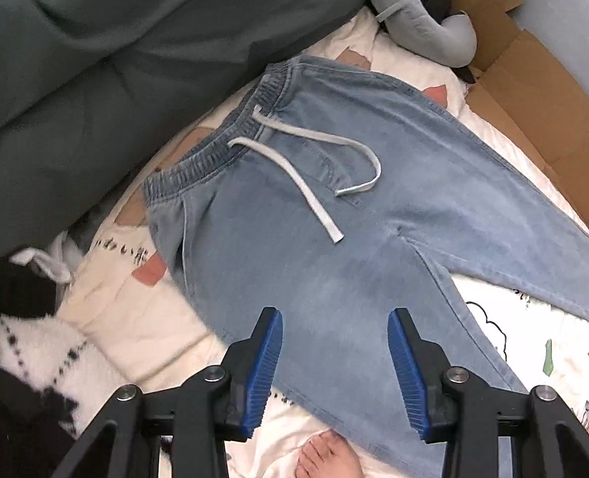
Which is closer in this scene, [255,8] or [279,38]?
[255,8]

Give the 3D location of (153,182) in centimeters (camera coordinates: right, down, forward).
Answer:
(-19.7, -7.6, 38.5)

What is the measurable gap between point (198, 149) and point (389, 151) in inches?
11.29

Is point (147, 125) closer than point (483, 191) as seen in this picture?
Yes

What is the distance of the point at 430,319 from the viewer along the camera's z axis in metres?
0.398

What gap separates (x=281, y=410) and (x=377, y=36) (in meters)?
0.637

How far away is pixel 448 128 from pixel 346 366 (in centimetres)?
42.6

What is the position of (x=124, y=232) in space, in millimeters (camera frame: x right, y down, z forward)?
(-246, -9, 391)

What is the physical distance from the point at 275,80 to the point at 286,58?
5.4 centimetres

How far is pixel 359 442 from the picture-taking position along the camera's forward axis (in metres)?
0.344

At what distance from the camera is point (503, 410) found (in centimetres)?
5.6

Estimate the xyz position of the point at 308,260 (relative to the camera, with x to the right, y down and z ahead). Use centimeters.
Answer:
(1.9, 2.8, 40.2)

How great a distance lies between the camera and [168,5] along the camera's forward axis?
0.257 meters

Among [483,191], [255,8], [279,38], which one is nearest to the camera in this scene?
[255,8]

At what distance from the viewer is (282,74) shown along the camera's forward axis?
0.428 metres

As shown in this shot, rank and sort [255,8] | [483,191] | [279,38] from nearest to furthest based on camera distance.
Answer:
1. [255,8]
2. [279,38]
3. [483,191]

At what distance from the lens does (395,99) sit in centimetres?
44.5

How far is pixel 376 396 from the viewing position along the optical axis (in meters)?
0.358

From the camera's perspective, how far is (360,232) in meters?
0.412

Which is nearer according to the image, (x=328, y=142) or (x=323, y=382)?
(x=323, y=382)

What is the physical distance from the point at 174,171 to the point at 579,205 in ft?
2.890

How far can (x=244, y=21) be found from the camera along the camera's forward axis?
13.10 inches

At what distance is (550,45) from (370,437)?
83.0cm
